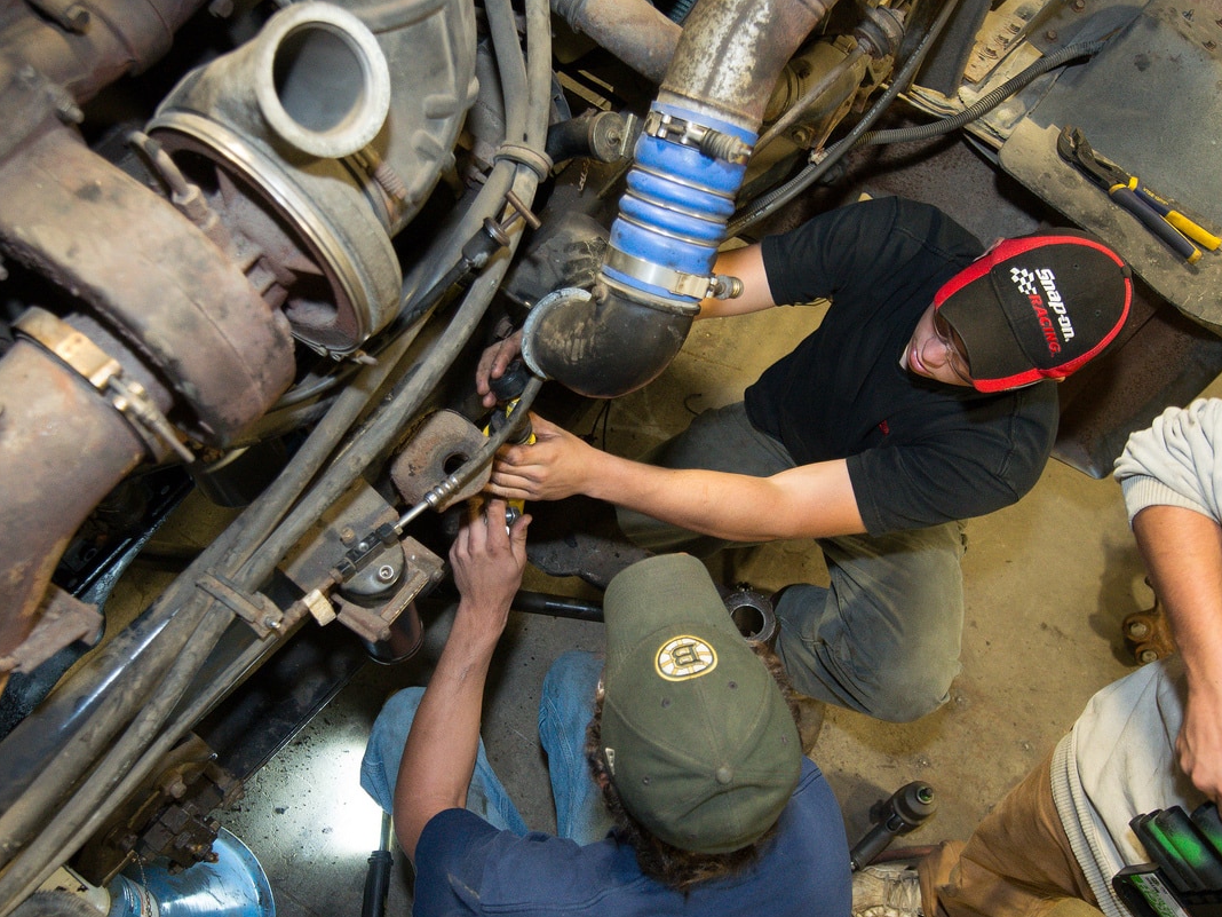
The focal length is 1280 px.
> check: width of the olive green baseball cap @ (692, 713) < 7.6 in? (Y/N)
Y
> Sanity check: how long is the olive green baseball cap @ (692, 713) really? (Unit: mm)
244 mm
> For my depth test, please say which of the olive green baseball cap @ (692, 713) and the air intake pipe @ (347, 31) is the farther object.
the olive green baseball cap
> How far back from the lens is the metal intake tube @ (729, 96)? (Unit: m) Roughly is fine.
0.93 m
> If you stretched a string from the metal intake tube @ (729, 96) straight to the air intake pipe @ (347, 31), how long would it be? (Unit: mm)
308 mm
